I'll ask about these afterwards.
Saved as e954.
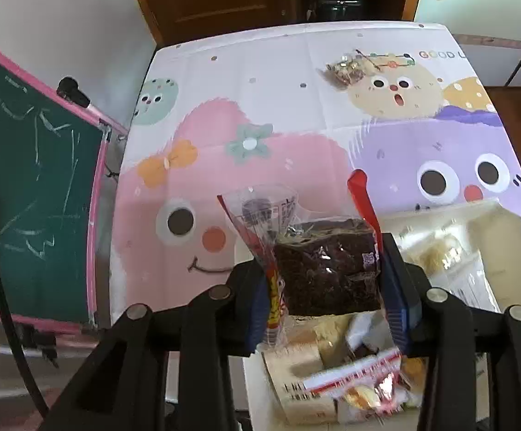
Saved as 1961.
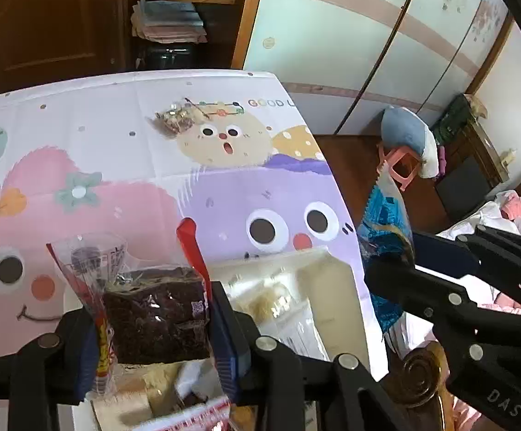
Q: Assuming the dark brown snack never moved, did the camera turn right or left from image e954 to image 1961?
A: right
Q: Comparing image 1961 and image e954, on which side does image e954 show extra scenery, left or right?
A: left
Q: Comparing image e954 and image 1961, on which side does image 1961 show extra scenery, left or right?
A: right
